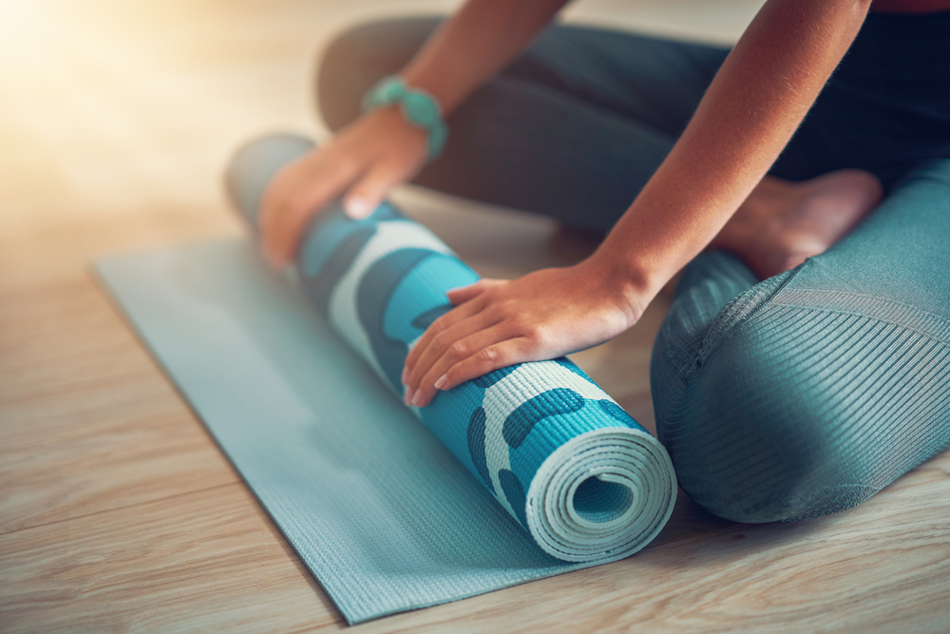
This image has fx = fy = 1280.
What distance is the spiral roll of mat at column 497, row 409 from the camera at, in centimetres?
91.0 cm
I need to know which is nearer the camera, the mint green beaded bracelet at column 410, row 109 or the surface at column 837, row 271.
the surface at column 837, row 271
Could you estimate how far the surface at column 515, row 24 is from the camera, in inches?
48.8 in
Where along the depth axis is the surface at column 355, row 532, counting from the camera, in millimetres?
928 mm
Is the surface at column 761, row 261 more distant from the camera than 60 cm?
yes
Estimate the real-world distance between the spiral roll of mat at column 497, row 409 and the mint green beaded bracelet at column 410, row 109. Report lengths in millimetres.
451 mm
